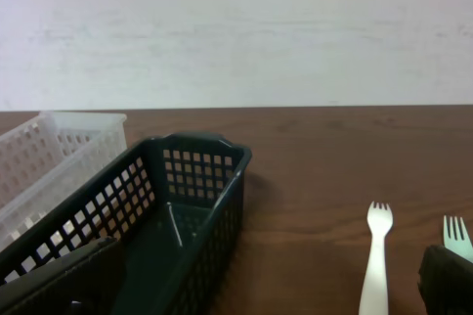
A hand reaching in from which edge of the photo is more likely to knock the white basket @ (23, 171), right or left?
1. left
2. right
1.
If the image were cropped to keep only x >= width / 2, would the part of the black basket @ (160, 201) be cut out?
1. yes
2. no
1.
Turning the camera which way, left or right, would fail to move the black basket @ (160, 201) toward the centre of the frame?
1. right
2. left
1.
